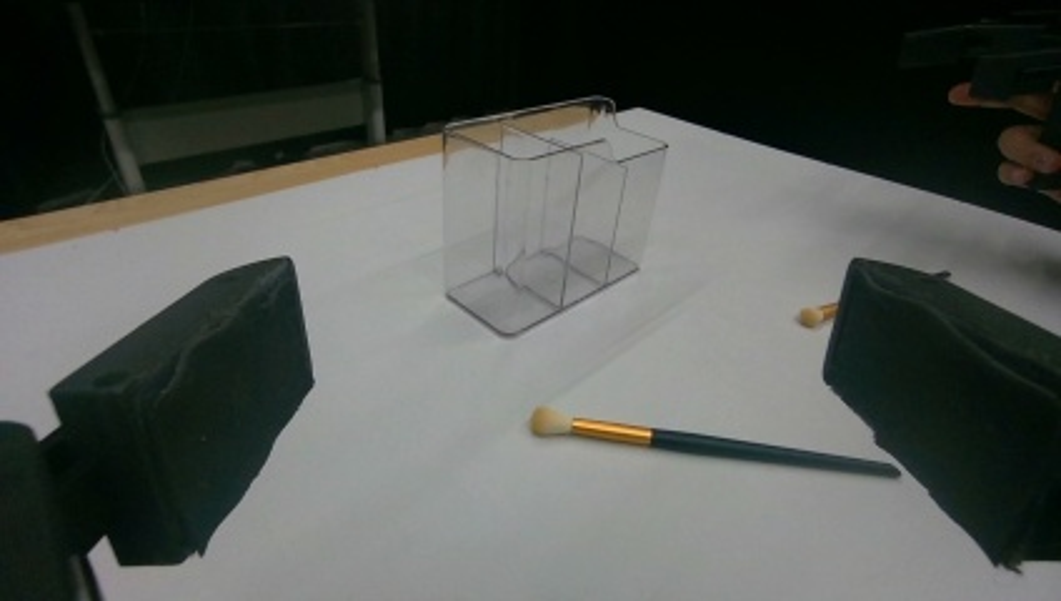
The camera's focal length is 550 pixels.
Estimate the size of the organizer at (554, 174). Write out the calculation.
Actual size ≈ 12.8 cm
Edge pixels: (555, 103), (555, 311)
Size in the image = 311 − 103 = 208 px
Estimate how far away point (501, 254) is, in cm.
27.6
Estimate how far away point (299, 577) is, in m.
0.181
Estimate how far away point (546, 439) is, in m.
0.241
